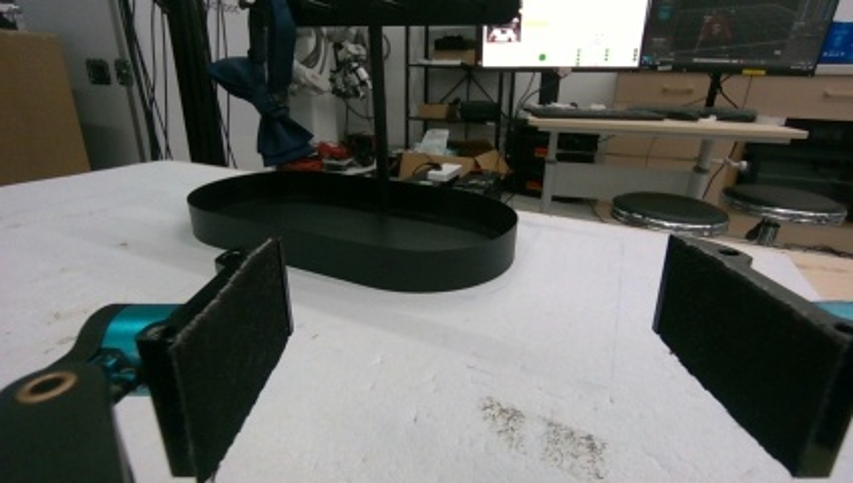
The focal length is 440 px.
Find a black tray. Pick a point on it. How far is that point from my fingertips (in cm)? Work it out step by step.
Where the fingertips would meet: pixel (460, 266), depth ~ 11.2 cm
Black tray: pixel (353, 246), depth ~ 28.2 cm
Ahead = object depth - fingertip depth = 28.2 - 11.2 = 17.0 cm
Right of the fingertips ~ -5.6 cm
Down from the fingertips ~ -0.3 cm
Straight-line distance = sqrt(ahead**2 + right**2 + down**2) = sqrt(17.0**2 + (-5.6)**2 + (-0.3)**2) = 17.9 cm
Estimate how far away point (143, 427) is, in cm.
17.1
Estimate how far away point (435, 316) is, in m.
0.26
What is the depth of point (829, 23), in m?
1.35
